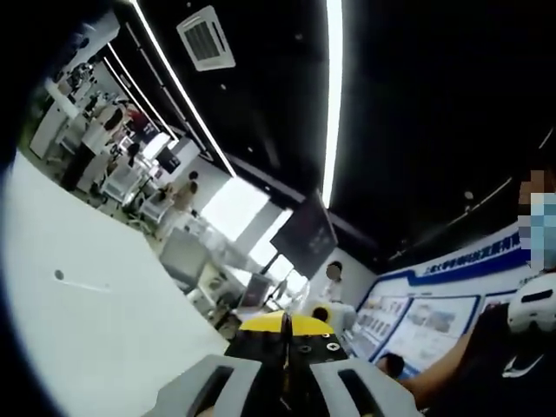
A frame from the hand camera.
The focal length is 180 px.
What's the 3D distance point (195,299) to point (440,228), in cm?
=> 324.0 cm
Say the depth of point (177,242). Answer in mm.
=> 1325 mm
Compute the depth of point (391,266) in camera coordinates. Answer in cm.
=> 355.7 cm
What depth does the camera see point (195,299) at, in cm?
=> 171.2 cm
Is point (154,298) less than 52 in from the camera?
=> yep
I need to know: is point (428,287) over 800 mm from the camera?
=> yep
